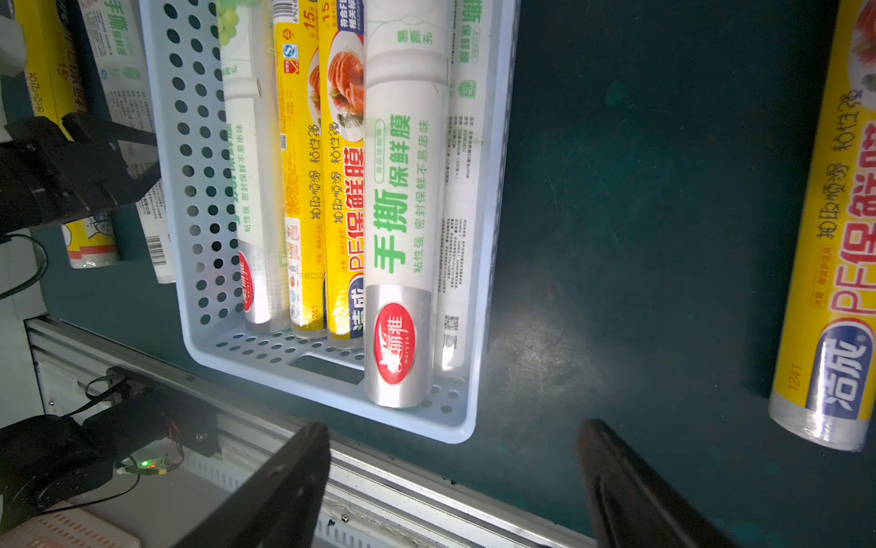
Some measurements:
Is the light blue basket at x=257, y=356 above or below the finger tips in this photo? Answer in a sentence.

In the photo, the light blue basket at x=257, y=356 is above the finger tips.

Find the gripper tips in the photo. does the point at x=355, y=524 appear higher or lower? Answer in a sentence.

The point at x=355, y=524 is lower in the photo.

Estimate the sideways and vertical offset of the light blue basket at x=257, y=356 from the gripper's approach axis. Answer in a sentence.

To center the light blue basket at x=257, y=356 on the tool axis, the gripper moves 164 mm left and 89 mm down.

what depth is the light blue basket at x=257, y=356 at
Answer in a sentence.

The light blue basket sits 257 mm from the camera.

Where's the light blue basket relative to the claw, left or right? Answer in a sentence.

The lateral correction needed for the light blue basket is to the left.

